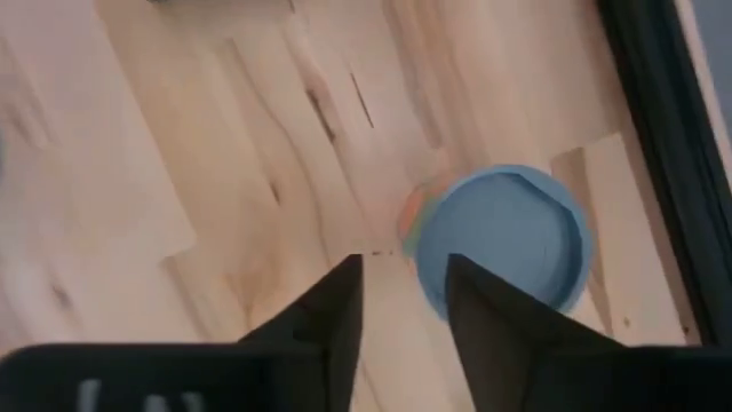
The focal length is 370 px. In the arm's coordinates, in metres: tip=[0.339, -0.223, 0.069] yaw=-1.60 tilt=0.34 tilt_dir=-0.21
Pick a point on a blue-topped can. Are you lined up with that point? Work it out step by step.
Blue-topped can: at (502, 247)
Where the gripper would land: (382, 242)
Gap right in the image ≈ 0.040 m
Gap up in the image ≈ 0.004 m
Image right, in the arm's axes = (cos(yaw), sin(yaw)) = (cos(-1.60), sin(-1.60)) = (-0.029, -1.000)
Image up, in the arm's axes = (-sin(yaw), cos(yaw)) = (1.000, -0.029)
Move = gap right · image right + gap up · image up = 0.040 · (-0.029, -1.000) + 0.004 · (1.000, -0.029) = (0.003, -0.040) m
New position = tip + move = (0.339, -0.223) + (0.003, -0.040) = (0.342, -0.263) m
Length of the move = √(0.003² + (-0.040)²) = 0.040 m
Lined up (within 0.02 m)? 0.040 ≥ 0.02, so no
